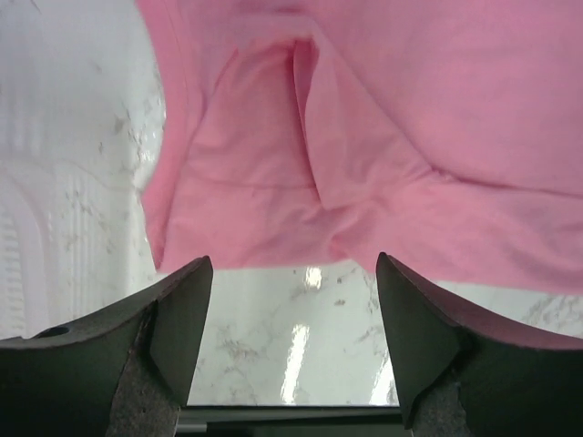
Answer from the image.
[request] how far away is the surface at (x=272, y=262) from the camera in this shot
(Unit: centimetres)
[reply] Roughly 31.7cm
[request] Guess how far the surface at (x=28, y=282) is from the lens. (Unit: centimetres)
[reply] Roughly 29.0cm
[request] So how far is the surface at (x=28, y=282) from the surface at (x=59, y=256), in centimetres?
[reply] Roughly 3.7cm
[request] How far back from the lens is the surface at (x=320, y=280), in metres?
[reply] Roughly 0.332m
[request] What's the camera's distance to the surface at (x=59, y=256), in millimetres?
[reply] Roughly 286mm
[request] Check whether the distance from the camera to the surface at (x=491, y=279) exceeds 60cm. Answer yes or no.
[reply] No
